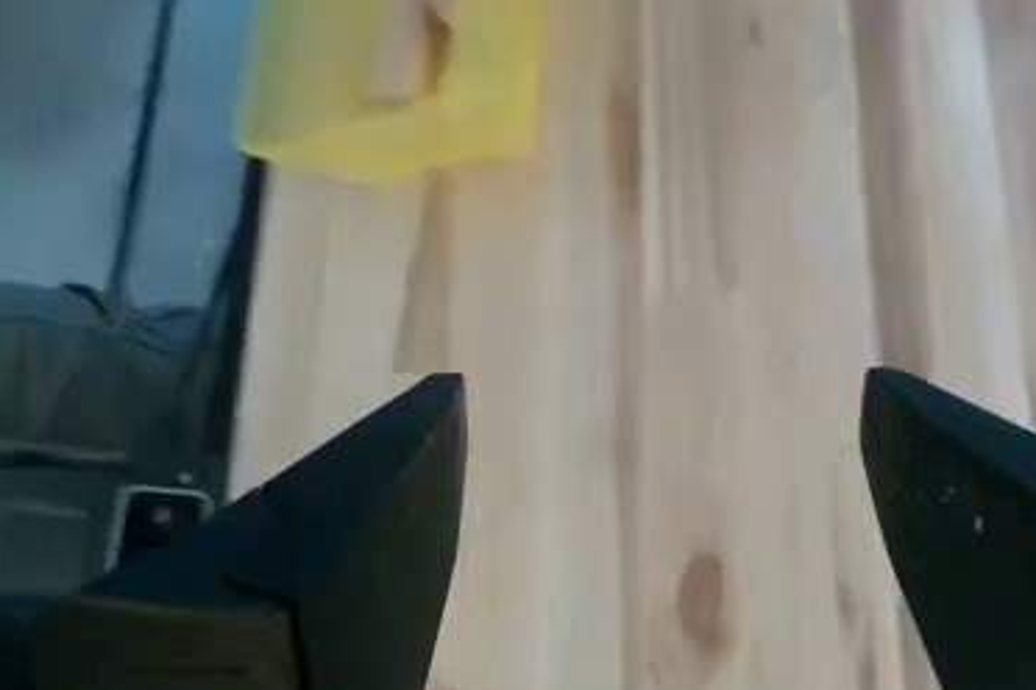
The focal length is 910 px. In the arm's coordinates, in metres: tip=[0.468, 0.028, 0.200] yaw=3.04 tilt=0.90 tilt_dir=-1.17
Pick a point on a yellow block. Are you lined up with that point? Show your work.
Yellow block: at (388, 143)
Spot straight below the gripper: (977, 542)
Gap right in the picture: about -0.200 m
Gap up in the picture: about 0.168 m
Picture right, in the arm's axes = (cos(yaw), sin(yaw)) = (cos(3.04), sin(3.04)) = (-0.995, 0.101)
Picture up, in the arm's axes = (-sin(yaw), cos(yaw)) = (-0.101, -0.995)
Move = gap right * picture right + gap up * picture up = -0.200 * (-0.995, 0.101) + 0.168 * (-0.101, -0.995) = (0.182, -0.187) m
Goal = tip + move = (0.468, 0.028) + (0.182, -0.187) = (0.650, -0.159) m
Length of the move = sqrt(0.182^2 + (-0.187)^2) = 0.261 m
Lined up (within 0.02 m)? 0.261 >= 0.02, so no
